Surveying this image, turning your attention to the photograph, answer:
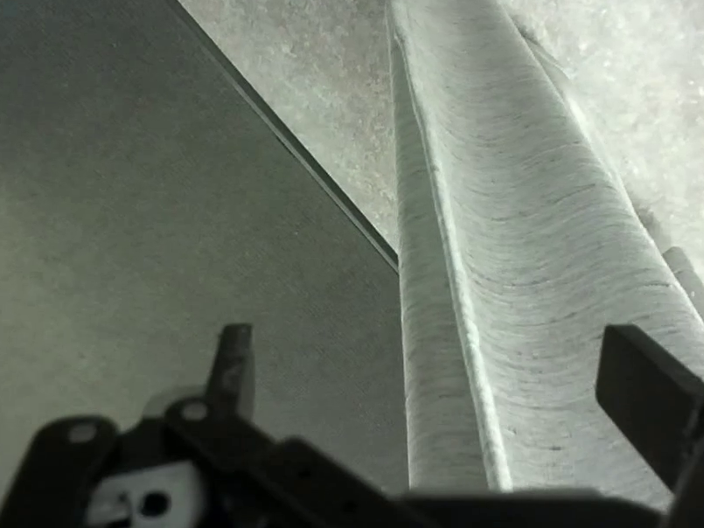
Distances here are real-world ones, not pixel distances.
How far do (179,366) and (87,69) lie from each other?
3.162 ft

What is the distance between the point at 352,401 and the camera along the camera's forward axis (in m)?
2.073

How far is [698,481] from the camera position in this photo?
0.093m

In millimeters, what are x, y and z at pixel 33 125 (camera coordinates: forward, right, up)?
(1642, -846, 369)

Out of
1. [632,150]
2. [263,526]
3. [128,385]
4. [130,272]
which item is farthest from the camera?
[128,385]

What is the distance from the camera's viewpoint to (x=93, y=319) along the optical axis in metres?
1.970

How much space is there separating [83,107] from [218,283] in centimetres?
61.1

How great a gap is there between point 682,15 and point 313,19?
78.9 cm

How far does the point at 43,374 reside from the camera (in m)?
2.105

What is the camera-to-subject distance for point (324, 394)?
2067 millimetres

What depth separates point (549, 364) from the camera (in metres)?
0.393

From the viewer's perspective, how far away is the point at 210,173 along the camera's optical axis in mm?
1689

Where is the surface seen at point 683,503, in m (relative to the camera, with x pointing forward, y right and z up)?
(0.089, 0.044, -0.032)

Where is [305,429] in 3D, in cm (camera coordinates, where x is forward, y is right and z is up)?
(215.0, -15.8, -55.8)

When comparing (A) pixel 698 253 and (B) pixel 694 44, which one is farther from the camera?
(A) pixel 698 253

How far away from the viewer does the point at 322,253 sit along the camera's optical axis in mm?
1799

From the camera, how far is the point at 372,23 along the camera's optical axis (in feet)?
4.830

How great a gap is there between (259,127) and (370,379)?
87.0cm

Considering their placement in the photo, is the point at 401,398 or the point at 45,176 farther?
the point at 401,398

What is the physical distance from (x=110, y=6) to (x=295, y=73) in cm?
46.4

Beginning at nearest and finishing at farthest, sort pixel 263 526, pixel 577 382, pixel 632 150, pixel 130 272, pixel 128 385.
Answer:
pixel 263 526 → pixel 577 382 → pixel 632 150 → pixel 130 272 → pixel 128 385

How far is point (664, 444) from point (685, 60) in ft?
5.144

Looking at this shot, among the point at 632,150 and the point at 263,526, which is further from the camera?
the point at 632,150
